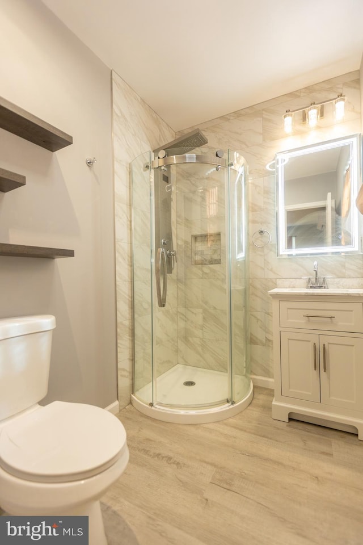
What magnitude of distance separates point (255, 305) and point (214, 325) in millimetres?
472

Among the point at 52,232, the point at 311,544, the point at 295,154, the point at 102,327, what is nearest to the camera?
the point at 311,544

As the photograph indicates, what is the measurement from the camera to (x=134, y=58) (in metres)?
1.90

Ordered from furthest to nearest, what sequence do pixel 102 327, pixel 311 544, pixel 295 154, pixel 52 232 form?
pixel 295 154 → pixel 102 327 → pixel 52 232 → pixel 311 544

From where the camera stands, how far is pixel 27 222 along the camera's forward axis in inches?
54.2

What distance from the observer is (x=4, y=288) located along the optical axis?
4.16 feet

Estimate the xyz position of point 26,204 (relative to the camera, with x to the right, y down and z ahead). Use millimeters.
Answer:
(-810, -354, 1372)

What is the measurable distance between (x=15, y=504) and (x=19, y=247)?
3.00ft

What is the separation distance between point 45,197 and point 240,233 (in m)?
1.42

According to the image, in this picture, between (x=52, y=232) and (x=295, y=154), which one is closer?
(x=52, y=232)

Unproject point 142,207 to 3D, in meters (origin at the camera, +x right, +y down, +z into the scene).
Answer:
(-0.31, -0.52, 2.10)

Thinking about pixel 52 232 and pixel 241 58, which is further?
pixel 241 58

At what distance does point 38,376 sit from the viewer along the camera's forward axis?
4.04ft

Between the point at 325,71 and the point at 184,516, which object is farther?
the point at 325,71

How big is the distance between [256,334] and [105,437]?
1.80 metres

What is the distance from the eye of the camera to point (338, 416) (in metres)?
1.67

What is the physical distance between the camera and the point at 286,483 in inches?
50.3

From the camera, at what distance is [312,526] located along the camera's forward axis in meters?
1.06

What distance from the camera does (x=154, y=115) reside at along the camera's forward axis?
8.20 ft

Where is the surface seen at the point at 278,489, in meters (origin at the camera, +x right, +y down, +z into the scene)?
(0.46, 1.03, 1.25)

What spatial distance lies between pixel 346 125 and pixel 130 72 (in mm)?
1741

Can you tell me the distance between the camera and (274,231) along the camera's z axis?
2334 mm

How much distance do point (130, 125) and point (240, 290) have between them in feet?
5.34
